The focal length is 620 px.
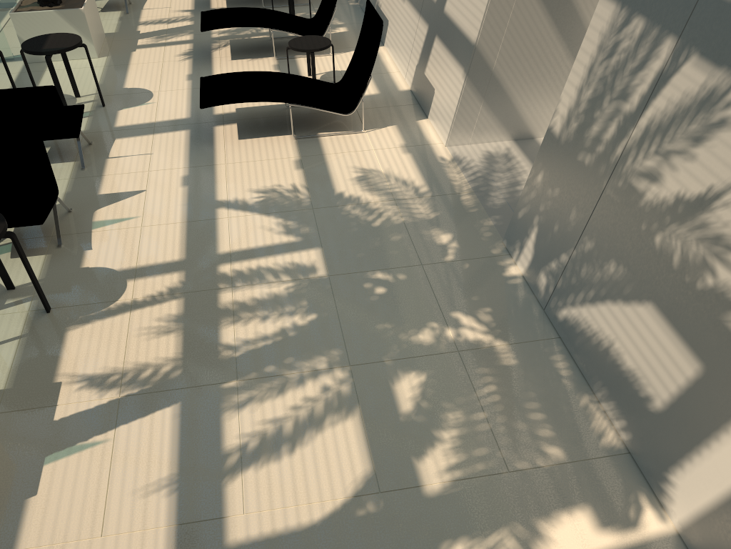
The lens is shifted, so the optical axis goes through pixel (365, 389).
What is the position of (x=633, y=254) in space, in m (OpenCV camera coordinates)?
(1.71, -0.86, 3.96)

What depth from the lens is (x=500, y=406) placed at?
4.27m

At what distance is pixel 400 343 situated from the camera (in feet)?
15.5

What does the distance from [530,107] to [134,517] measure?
592 centimetres

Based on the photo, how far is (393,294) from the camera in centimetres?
515

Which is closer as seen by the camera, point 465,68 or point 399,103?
point 465,68

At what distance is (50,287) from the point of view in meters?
5.28

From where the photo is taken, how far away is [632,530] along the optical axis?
3585 millimetres

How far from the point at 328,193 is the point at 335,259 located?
3.84 feet

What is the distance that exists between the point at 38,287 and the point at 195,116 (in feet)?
12.5

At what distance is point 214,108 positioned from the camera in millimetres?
7845

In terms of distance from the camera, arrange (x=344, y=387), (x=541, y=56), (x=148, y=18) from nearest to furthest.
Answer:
(x=344, y=387) → (x=541, y=56) → (x=148, y=18)

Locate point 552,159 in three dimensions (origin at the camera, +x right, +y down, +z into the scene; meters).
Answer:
(1.47, -1.81, 4.88)

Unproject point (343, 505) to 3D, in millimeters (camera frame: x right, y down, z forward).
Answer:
(-135, 686, 3730)

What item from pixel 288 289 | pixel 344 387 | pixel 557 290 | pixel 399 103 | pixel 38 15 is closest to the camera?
pixel 344 387

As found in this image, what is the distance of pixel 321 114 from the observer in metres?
7.68

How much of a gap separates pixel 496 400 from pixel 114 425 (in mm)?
2604

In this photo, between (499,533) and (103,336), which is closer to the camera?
(499,533)

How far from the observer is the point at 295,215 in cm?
603

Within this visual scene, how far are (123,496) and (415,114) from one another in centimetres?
593

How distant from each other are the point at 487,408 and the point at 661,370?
1.10m

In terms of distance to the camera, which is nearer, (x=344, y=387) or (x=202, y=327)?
(x=344, y=387)

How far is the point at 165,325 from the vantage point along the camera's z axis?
4.91 metres
